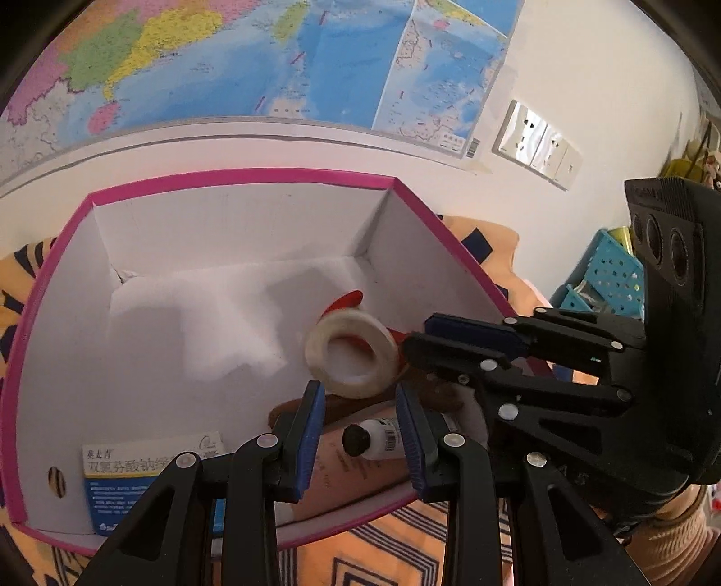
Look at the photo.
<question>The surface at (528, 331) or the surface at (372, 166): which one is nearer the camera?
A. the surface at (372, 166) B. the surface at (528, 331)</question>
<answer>B</answer>
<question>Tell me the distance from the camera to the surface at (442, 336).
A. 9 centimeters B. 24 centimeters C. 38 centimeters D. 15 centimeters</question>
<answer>D</answer>
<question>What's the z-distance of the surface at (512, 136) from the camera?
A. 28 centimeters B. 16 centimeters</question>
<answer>A</answer>
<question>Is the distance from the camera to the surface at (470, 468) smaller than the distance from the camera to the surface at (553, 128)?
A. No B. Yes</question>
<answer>B</answer>
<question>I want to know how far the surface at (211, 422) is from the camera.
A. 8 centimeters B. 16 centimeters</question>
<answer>B</answer>
